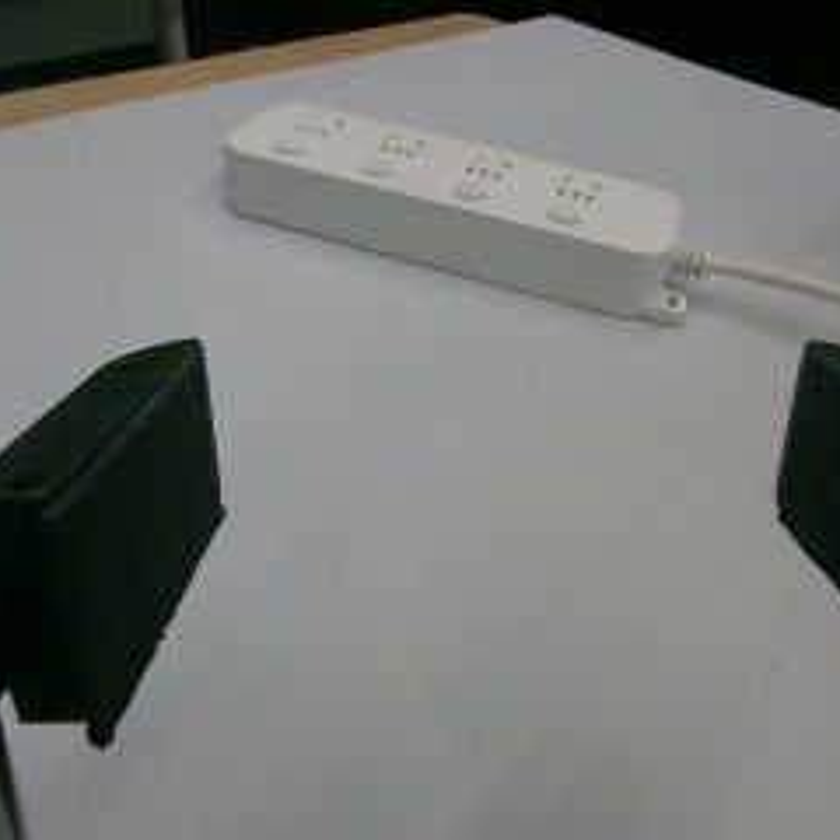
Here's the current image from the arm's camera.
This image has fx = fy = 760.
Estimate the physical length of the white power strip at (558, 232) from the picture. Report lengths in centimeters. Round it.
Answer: My estimate is 20 cm.
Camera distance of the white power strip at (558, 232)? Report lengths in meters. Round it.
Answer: Approximately 0.31 m.
